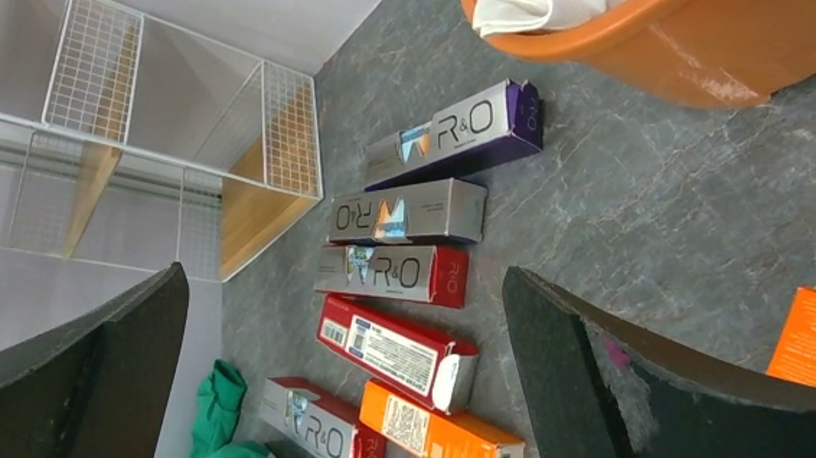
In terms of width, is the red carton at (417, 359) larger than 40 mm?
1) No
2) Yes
2)
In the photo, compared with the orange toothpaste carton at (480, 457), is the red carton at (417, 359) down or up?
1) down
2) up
2)
